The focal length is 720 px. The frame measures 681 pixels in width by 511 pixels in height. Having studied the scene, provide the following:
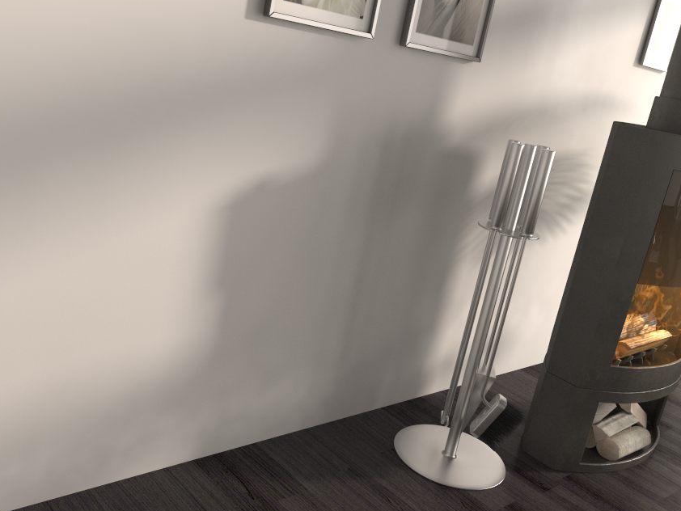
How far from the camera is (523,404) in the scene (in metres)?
3.11

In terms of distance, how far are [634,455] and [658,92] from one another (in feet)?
5.73

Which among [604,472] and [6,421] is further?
[604,472]

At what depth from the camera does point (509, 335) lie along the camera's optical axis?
3.32 metres

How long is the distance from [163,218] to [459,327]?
1.54m

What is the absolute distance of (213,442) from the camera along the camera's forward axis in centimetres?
228

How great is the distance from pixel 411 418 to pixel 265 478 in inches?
29.8

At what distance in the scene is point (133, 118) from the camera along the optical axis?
1.72 metres

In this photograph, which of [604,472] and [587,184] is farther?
[587,184]

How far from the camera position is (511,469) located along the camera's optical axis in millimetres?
2578

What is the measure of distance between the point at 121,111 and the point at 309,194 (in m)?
0.68

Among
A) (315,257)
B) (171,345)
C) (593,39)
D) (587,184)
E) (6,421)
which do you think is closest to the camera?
(6,421)

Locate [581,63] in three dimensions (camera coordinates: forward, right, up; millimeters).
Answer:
(2968, 995, 793)

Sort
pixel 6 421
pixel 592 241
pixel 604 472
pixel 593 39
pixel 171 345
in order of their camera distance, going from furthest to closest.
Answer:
pixel 593 39 > pixel 604 472 > pixel 592 241 > pixel 171 345 > pixel 6 421

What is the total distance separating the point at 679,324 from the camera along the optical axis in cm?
307

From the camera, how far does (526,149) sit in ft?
7.42

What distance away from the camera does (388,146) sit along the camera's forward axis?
2359 mm

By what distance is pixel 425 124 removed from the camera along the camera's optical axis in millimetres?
2445

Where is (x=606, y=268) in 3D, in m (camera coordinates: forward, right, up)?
(2.44, 0.89, -0.04)

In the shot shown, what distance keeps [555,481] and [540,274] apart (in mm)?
1051

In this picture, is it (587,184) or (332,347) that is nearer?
(332,347)

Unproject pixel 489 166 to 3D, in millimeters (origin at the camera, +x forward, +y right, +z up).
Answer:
(2774, 575, 345)

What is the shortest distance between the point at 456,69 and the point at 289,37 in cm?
74
